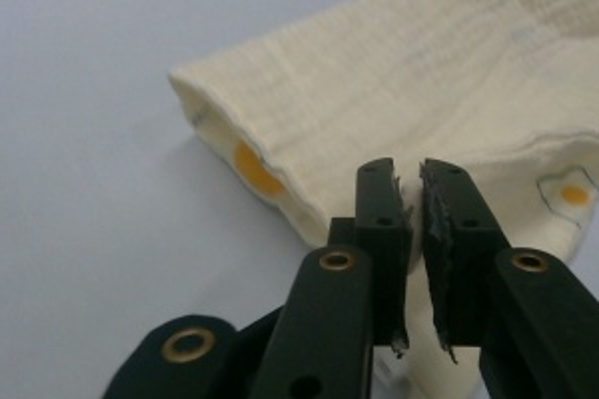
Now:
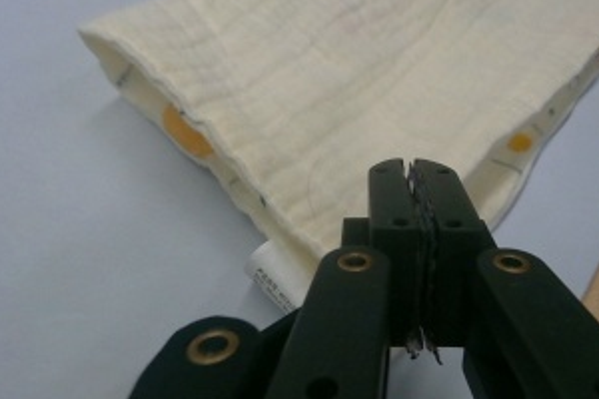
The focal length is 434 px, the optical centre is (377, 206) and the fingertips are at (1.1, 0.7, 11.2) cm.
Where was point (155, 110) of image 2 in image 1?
[227, 148]
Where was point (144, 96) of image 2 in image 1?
[218, 136]
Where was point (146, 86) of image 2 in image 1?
[221, 127]
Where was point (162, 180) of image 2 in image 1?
[230, 216]
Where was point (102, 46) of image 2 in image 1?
[189, 88]
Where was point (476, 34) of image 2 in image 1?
[528, 91]
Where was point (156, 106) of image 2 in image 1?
[229, 145]
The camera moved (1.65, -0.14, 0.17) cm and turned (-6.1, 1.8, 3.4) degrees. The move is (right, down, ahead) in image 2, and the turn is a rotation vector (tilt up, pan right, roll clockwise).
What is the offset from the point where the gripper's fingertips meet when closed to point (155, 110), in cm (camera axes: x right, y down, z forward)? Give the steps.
Match in image 1: (227, 148)
Lens distortion: small
Corrected for the turn = (227, 148) rotated by (6.1, -1.8, -3.4) degrees = (204, 109)
Parallax in x = 204 - 155 = 49 px
Pixels from centre = 204 - 377 = -173 px
Depth = (focal length · move right - pixels from centre · move ahead) / parallax = (434 · 1.65 - (-173) · 0.17) / 49 = (716.1 - (-29.41)) / 49 = 745.51 / 49 = 15.2 cm
Right of the camera = (x - centre x) · depth / focal length = (155 - 377) · 15.2 / 434 = -7.8 cm
Down from the camera = (y - centre y) · depth / focal length = (110 - 206) · 15.2 / 434 = -3.4 cm
From the fingertips = (right, down, depth) - fingertips = (-7.8, -3.4, 15.2) - (1.1, 0.7, 11.2) = (-8.9, -4.1, 4.0) cm
Between the fingers? no
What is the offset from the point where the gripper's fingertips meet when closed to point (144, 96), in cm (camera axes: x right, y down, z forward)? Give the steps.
Match in image 1: (218, 136)
Lens distortion: small
Corrected for the turn = (218, 136) rotated by (6.1, -1.8, -3.4) degrees = (193, 97)
Parallax in x = 193 - 144 = 49 px
Pixels from centre = 193 - 377 = -184 px
Depth = (focal length · move right - pixels from centre · move ahead) / parallax = (434 · 1.65 - (-184) · 0.17) / 49 = (716.1 - (-31.28)) / 49 = 747.38 / 49 = 15.3 cm
Right of the camera = (x - centre x) · depth / focal length = (144 - 377) · 15.3 / 434 = -8.2 cm
Down from the camera = (y - centre y) · depth / focal length = (96 - 206) · 15.3 / 434 = -3.9 cm
From the fingertips = (right, down, depth) - fingertips = (-8.2, -3.9, 15.3) - (1.1, 0.7, 11.2) = (-9.3, -4.6, 4.1) cm
Between the fingers? no
